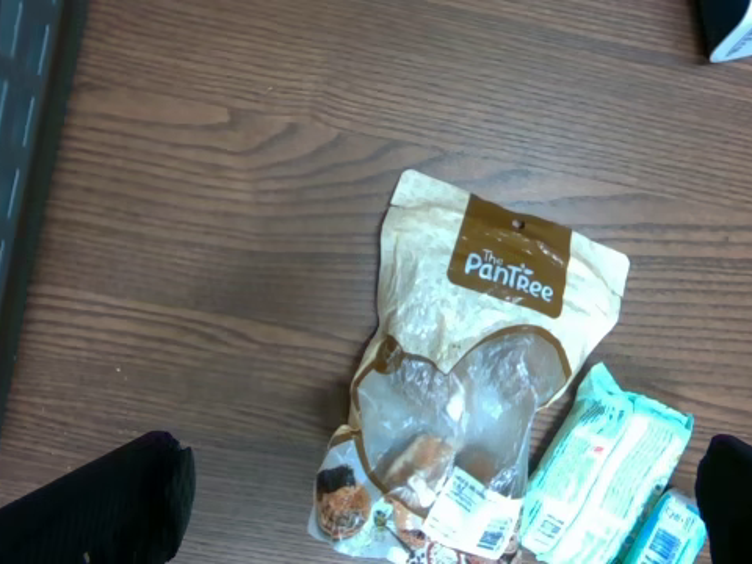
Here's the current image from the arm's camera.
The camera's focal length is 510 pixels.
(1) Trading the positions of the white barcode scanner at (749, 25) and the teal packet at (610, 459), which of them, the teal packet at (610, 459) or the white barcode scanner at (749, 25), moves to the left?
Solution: the white barcode scanner
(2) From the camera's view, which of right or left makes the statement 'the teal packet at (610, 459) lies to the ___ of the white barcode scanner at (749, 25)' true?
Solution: left
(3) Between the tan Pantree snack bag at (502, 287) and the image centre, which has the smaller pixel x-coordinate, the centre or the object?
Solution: the centre
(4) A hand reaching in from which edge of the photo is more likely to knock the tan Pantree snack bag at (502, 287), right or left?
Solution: right
